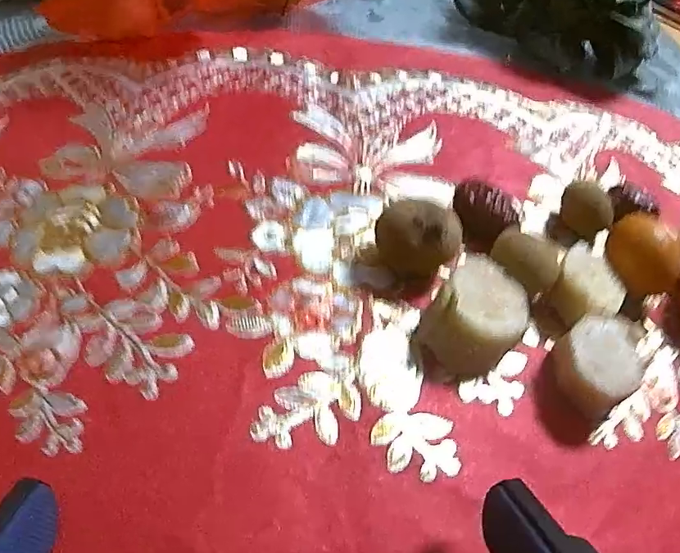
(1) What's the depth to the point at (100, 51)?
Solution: 25.3 cm
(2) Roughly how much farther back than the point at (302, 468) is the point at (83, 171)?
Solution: 6.1 cm
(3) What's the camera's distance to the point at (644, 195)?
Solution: 20.5 cm
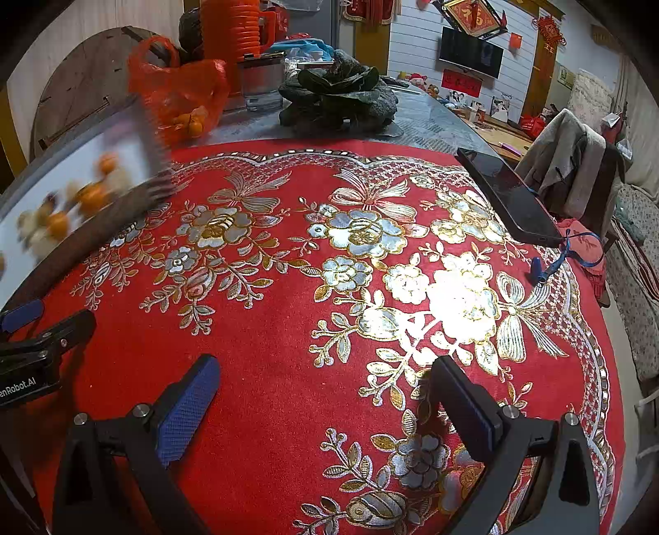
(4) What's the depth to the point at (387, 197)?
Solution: 19.4 cm
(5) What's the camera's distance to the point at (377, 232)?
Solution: 16.9 cm
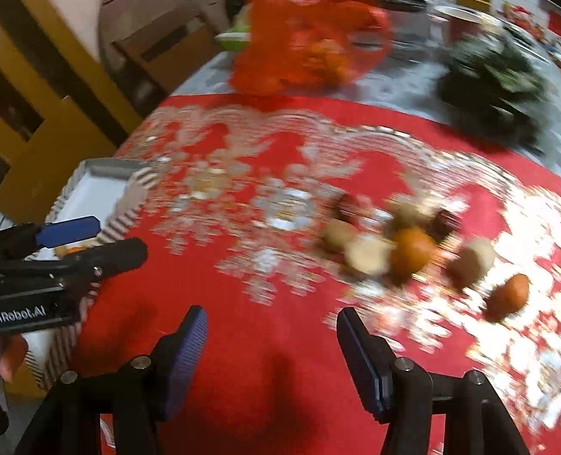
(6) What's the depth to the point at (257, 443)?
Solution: 14.3 cm
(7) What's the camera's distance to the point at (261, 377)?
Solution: 17.0 cm
